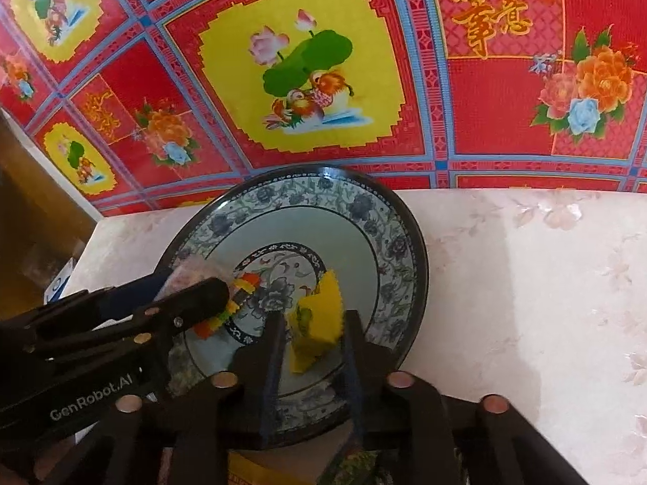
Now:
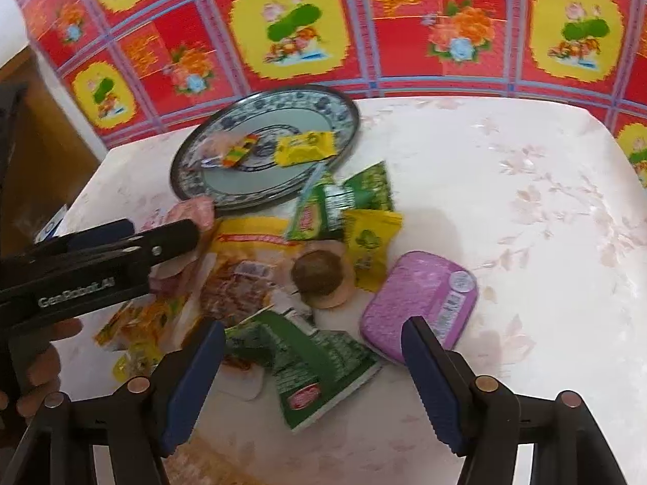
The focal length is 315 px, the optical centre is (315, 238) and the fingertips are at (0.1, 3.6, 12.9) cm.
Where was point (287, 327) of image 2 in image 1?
out of view
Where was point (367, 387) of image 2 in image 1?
out of view
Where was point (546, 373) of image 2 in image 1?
out of view
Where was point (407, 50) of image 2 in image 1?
[502, 114]
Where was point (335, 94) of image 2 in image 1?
[380, 193]
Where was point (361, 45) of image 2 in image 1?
[425, 103]
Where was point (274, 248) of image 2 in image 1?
out of view
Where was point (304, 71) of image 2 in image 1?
[330, 143]
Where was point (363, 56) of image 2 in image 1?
[429, 121]
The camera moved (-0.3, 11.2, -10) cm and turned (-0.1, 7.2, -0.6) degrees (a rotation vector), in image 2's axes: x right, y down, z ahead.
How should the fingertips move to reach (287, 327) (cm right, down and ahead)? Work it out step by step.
Match in image 1: out of view, so can't triangulate
Depth by eye ≈ 13.0 cm
Right of the camera = (x − centre x) × depth ÷ focal length = (287 − 315) × 13.0 ÷ 315 = -1.2 cm
Down from the camera = (y − centre y) × depth ÷ focal length = (327 − 238) × 13.0 ÷ 315 = 3.7 cm
Offset = (right, down, depth) − fingertips = (-1.2, 3.7, 13.0) − (0.1, 3.6, 12.9) = (-1.3, 0.1, 0.1) cm
Is that point where the fingertips would close? yes
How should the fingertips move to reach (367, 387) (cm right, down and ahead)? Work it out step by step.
Match in image 1: out of view, so can't triangulate
Depth by eye ≈ 13.9 cm
Right of the camera ≈ 2.5 cm
Down from the camera ≈ 7.2 cm
Offset = (right, down, depth) − fingertips = (2.5, 7.2, 13.9) − (0.1, 3.6, 12.9) = (2.4, 3.6, 1.0) cm
Is that point where the fingertips would close? no
